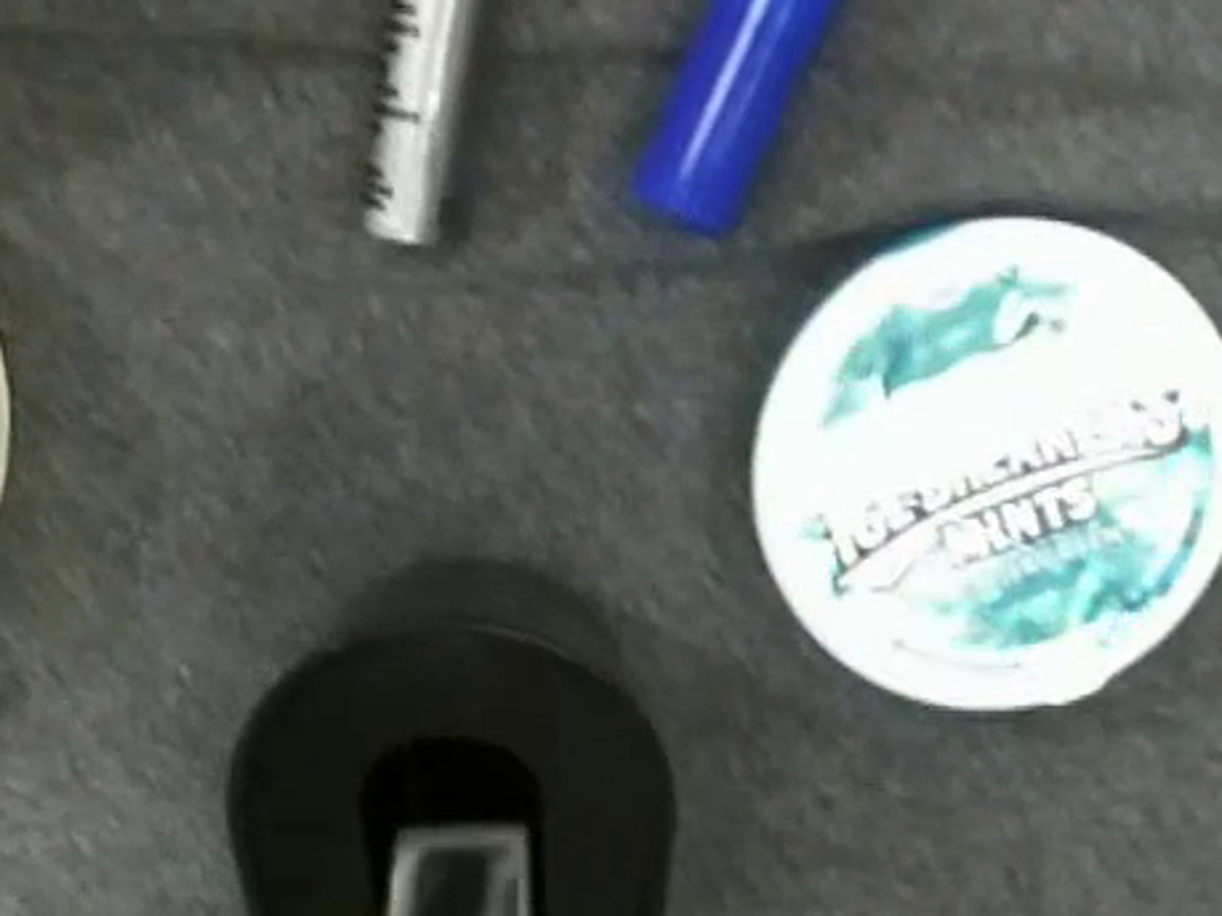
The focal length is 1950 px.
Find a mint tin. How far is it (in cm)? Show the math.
Pixel: (1007, 424)
Edges: (1001, 219), (1001, 709)
Apparent span = 709 - 219 = 490 px
Real span ~ 7.8 cm
Depth = focal length * real span / apparent span = 1950 * 7.8 / 490 = 31.0 cm
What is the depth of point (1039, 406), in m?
0.303
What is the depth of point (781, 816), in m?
0.345
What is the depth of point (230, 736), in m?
0.334
